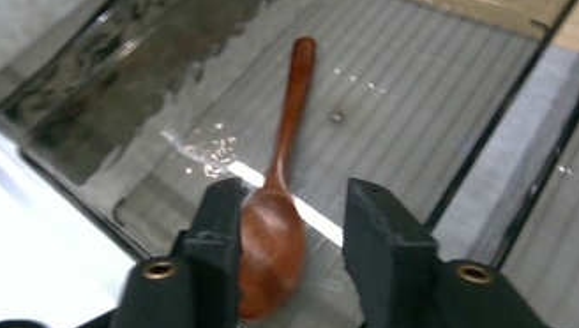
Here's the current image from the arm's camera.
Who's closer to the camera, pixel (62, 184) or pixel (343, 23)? Pixel (62, 184).
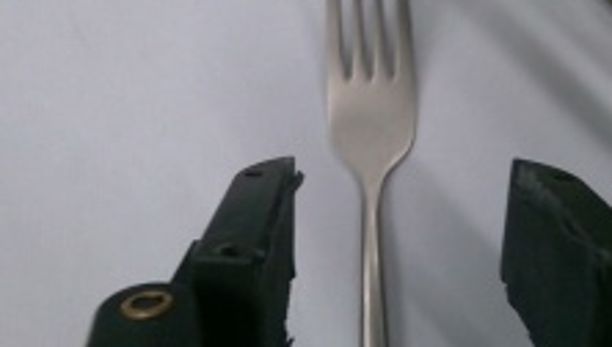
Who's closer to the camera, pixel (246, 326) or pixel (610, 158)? Pixel (246, 326).
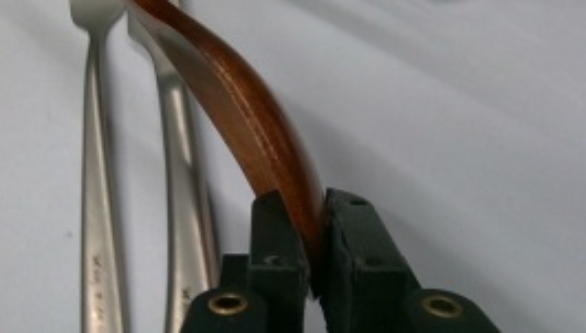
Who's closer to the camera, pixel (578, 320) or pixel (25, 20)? Pixel (578, 320).
